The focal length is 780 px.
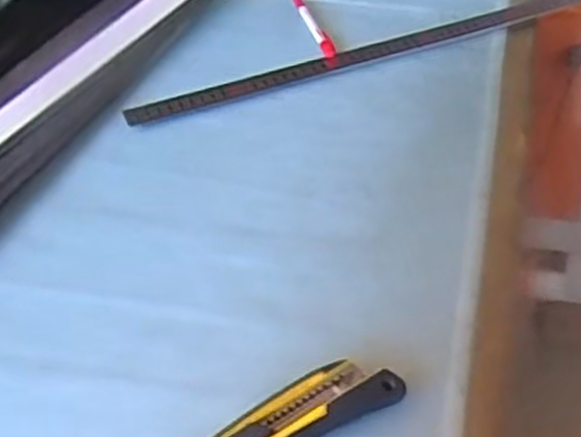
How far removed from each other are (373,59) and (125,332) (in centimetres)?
36.8

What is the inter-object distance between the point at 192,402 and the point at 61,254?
0.581ft

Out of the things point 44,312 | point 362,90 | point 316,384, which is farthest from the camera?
point 362,90

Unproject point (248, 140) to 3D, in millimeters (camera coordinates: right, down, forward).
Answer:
(-35, -68, 688)

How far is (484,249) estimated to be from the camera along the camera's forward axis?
1.867 ft

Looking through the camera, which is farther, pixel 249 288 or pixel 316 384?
pixel 249 288

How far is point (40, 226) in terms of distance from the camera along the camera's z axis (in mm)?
631

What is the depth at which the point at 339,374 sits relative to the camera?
1.558ft

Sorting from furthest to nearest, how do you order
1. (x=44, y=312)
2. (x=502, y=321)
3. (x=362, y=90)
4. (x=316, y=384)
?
(x=362, y=90) → (x=44, y=312) → (x=502, y=321) → (x=316, y=384)

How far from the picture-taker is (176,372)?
0.527m

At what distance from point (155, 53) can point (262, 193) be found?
20.0 cm

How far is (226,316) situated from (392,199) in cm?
16.5

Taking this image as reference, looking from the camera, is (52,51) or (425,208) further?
(52,51)

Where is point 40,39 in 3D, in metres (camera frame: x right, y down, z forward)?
(-0.243, -0.175, 0.807)

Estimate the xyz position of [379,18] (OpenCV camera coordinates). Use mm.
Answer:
(111, -247, 959)

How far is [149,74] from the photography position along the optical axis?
2.420 ft

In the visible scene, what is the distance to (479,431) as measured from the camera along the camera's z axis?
1.578 feet

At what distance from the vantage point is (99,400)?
51.9 centimetres

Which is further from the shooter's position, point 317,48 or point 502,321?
point 317,48

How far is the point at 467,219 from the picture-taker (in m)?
0.594

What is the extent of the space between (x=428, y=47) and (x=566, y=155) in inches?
23.99

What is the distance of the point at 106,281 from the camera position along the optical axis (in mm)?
587

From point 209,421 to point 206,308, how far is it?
0.095m
